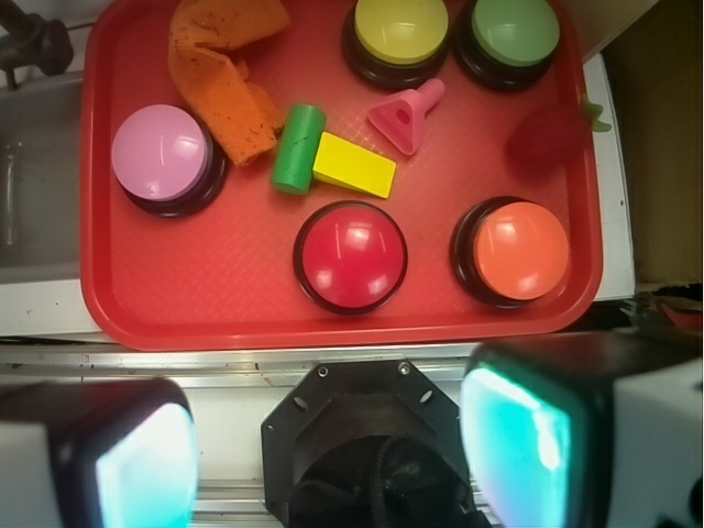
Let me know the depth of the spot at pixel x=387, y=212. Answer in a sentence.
The spot at pixel x=387, y=212 appears at a camera distance of 286 mm.
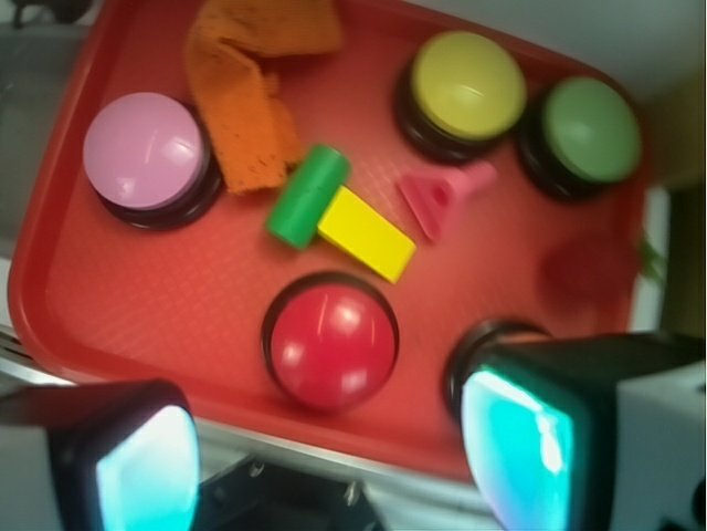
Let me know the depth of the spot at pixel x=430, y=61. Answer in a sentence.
The spot at pixel x=430, y=61 appears at a camera distance of 216 mm.
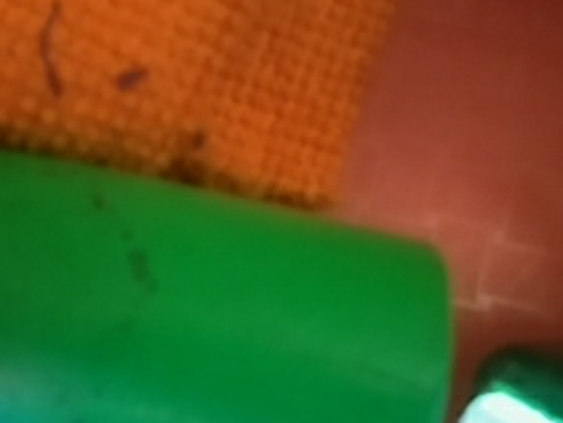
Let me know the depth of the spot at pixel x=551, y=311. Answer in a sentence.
The spot at pixel x=551, y=311 appears at a camera distance of 82 mm.
